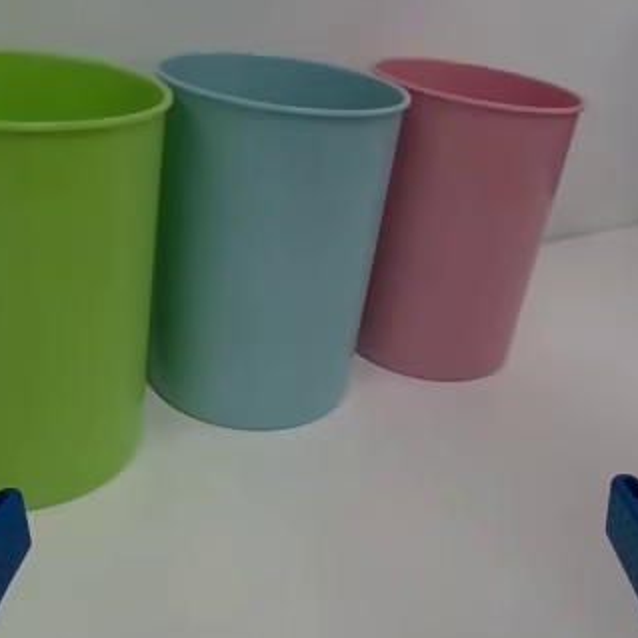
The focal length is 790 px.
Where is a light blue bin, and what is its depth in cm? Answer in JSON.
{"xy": [269, 211], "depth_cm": 46.0}
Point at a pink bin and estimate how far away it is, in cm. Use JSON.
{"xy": [473, 189], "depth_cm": 55.7}
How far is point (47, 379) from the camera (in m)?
0.405
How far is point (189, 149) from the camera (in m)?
0.459
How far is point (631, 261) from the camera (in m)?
0.937
